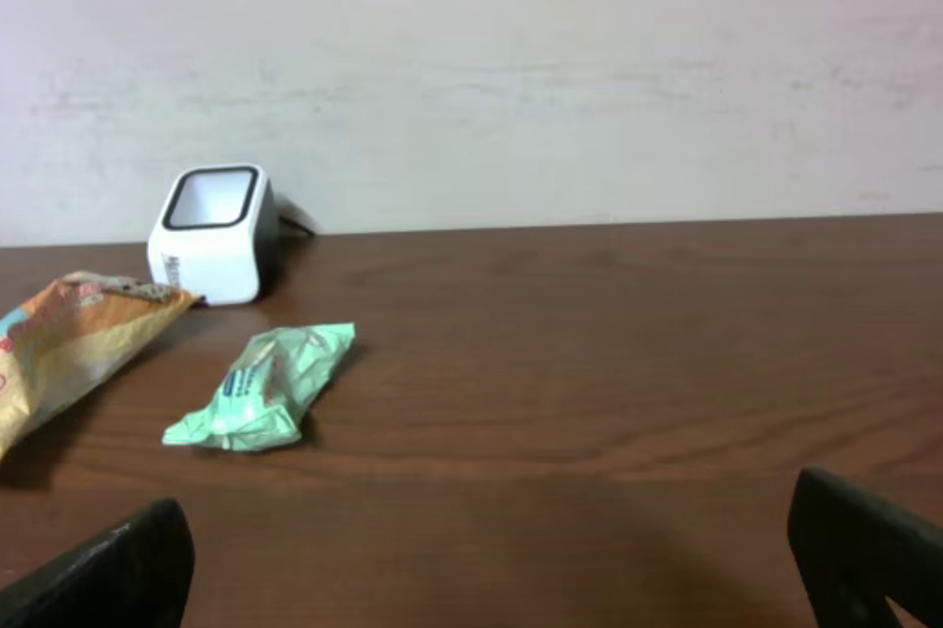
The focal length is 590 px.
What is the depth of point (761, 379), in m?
0.377
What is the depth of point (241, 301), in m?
0.494
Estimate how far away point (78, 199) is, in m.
0.606
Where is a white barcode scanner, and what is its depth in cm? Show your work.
Location: (212, 252)
Opposite edges: (151, 235), (277, 235)
Span in the image = 277 - 151 = 126 px
Physical span ~ 10.3 cm
Distance = focal length * physical span / span in the image = 590 * 10.3 / 126 = 48.2 cm
